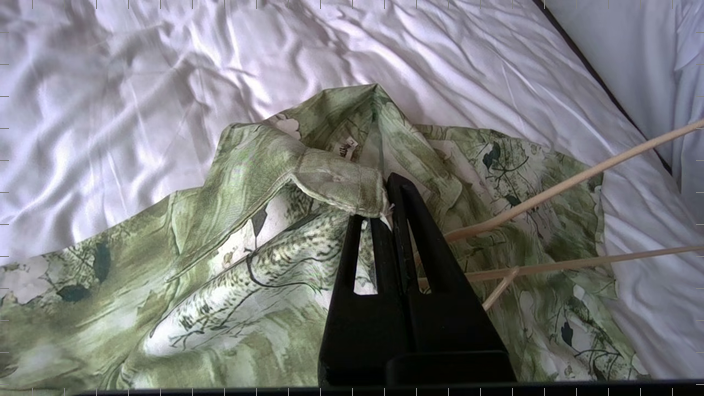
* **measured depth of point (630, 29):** 977 mm
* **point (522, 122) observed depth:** 482 mm
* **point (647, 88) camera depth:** 972 mm
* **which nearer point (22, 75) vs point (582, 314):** point (22, 75)
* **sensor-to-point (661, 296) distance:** 419 mm
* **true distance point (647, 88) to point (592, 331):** 939 mm
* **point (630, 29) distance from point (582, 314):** 998 mm
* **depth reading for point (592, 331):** 372 mm
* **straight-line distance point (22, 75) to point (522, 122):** 552 mm
